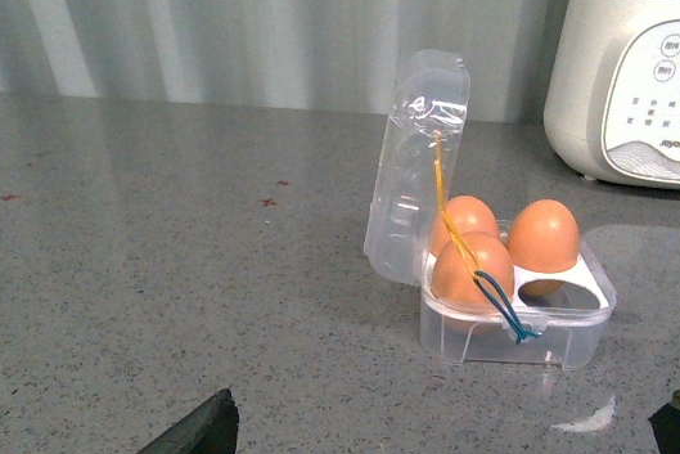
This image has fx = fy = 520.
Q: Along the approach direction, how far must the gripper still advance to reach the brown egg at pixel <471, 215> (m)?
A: Approx. 0.194 m.
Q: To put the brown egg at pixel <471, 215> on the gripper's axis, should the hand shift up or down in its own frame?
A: Move the gripper down.
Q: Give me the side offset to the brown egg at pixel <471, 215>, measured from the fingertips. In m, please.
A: Just about 0.031 m to the right.
